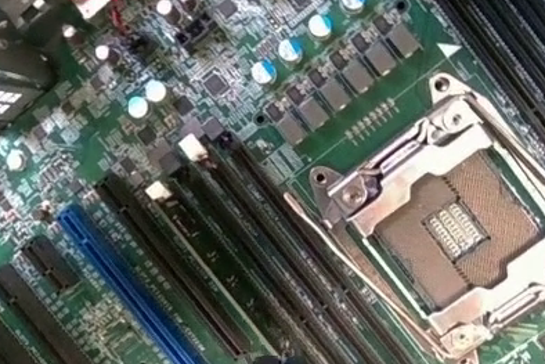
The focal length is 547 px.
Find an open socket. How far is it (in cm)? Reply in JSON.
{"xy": [461, 226], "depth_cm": 20.8}
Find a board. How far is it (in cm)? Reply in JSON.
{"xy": [254, 58], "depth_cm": 20.9}
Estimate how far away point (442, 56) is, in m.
0.202
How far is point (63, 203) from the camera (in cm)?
22.6
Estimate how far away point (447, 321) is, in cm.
21.0
